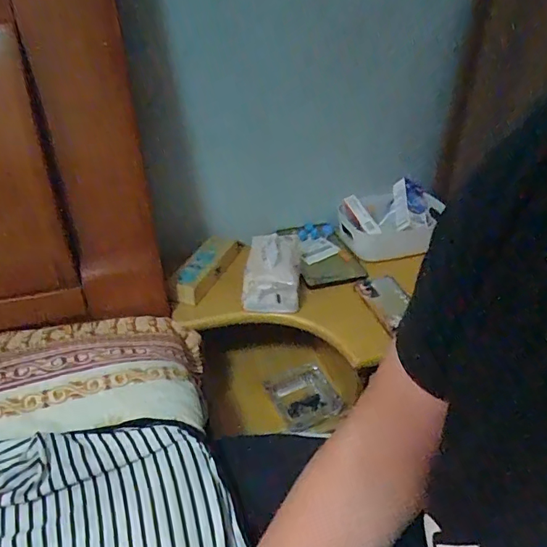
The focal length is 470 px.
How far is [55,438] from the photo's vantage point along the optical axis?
514 millimetres

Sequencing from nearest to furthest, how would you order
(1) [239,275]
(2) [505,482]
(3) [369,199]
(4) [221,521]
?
(2) [505,482] → (4) [221,521] → (1) [239,275] → (3) [369,199]

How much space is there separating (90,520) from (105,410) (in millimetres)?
124

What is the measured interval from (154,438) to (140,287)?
302 millimetres

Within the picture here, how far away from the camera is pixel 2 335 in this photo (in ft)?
2.220

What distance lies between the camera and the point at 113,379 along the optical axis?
578 mm

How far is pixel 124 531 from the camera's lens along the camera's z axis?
45.9 cm

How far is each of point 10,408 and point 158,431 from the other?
18.9 centimetres

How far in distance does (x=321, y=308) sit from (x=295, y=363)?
0.140 m

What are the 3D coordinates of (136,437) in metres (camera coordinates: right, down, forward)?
(-0.153, 0.182, 0.519)

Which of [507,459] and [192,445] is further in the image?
[192,445]

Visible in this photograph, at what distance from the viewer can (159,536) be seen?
0.460 m

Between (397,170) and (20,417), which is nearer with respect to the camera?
(20,417)

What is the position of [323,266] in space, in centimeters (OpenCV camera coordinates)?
(9.4, -1.3, 88.2)

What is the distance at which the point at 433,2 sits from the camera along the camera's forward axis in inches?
34.41

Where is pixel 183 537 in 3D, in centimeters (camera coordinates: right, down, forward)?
(-8.9, 26.0, 46.0)

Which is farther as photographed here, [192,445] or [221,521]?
[192,445]

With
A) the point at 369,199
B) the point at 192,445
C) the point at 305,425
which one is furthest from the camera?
the point at 369,199

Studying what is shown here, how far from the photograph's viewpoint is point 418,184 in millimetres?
898

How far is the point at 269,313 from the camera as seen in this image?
76.9 centimetres

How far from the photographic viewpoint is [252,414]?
0.821 m

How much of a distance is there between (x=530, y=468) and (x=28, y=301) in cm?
66.2

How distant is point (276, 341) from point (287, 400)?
11.4 centimetres
